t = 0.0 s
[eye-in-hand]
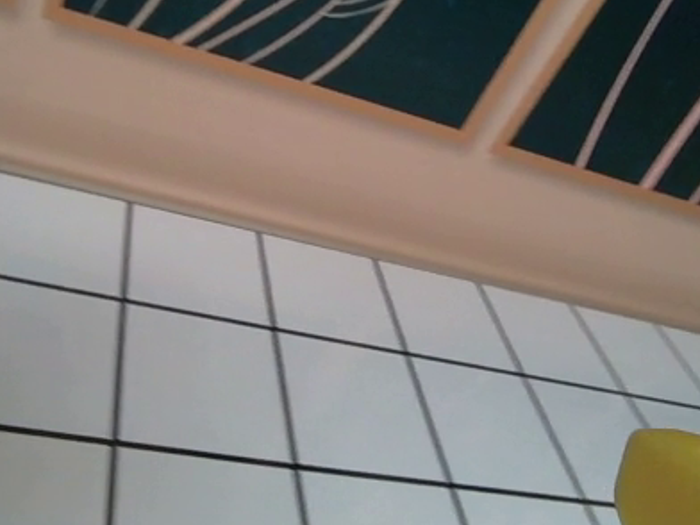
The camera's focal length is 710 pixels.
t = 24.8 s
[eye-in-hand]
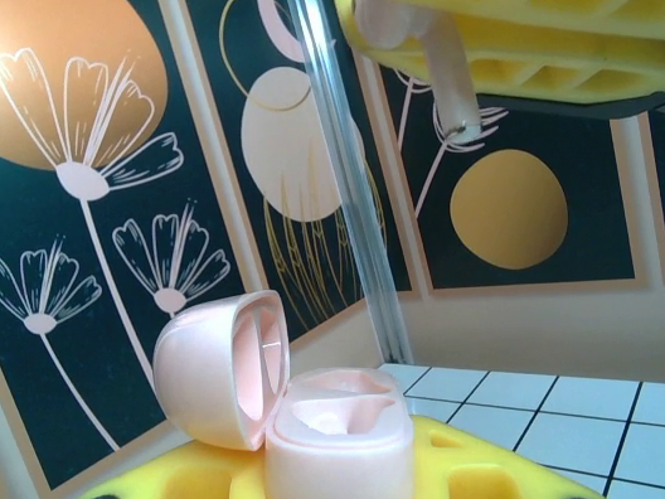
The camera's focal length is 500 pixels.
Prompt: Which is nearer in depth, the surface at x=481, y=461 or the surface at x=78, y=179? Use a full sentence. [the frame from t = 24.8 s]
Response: Depth-wise, of the surface at x=481, y=461 and the surface at x=78, y=179, the nearer is the surface at x=481, y=461.

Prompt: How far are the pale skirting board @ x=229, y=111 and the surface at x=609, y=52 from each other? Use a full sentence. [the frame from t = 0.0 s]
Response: The distance from the pale skirting board @ x=229, y=111 to the surface at x=609, y=52 is 285 mm.

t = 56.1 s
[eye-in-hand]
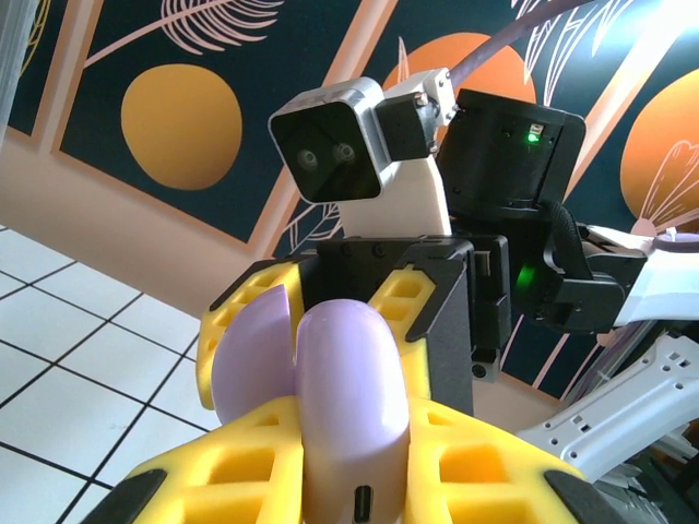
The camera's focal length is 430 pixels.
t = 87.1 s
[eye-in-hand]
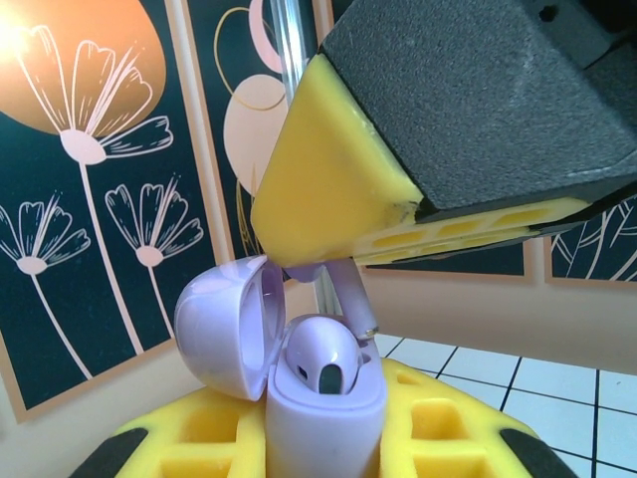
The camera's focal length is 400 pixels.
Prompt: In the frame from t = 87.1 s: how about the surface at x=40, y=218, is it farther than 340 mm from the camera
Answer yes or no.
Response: Yes.

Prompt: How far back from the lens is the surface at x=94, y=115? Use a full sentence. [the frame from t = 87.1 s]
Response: Measured from the camera, the surface at x=94, y=115 is 519 mm away.

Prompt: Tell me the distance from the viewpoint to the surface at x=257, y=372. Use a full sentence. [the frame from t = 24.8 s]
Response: The distance between the lens and the surface at x=257, y=372 is 77 mm.

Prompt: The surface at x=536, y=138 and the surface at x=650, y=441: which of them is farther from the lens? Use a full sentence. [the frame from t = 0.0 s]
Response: Between the surface at x=536, y=138 and the surface at x=650, y=441, the more distant from the lens is the surface at x=536, y=138.

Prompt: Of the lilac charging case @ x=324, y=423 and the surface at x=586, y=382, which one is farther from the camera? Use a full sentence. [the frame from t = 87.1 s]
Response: Of the surface at x=586, y=382 and the lilac charging case @ x=324, y=423, the more remote from the camera is the surface at x=586, y=382.

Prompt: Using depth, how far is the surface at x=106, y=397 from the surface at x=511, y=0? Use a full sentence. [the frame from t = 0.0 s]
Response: The real-world distance between the surface at x=106, y=397 and the surface at x=511, y=0 is approximately 371 mm.

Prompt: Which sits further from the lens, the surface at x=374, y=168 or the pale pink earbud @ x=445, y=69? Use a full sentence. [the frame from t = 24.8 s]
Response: Of the pair the pale pink earbud @ x=445, y=69 and the surface at x=374, y=168, the one farther out is the surface at x=374, y=168.

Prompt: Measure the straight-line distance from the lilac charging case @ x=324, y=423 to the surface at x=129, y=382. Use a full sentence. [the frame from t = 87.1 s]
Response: The distance separating the lilac charging case @ x=324, y=423 and the surface at x=129, y=382 is roughly 595 mm.

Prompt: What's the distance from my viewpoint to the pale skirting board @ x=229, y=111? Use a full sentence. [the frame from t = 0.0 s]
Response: Relative to the camera, the pale skirting board @ x=229, y=111 sits at a depth of 505 mm.

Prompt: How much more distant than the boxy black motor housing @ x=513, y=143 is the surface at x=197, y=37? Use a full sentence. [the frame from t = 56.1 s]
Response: The additional distance from the camera to the surface at x=197, y=37, beyond the boxy black motor housing @ x=513, y=143, is 376 mm.

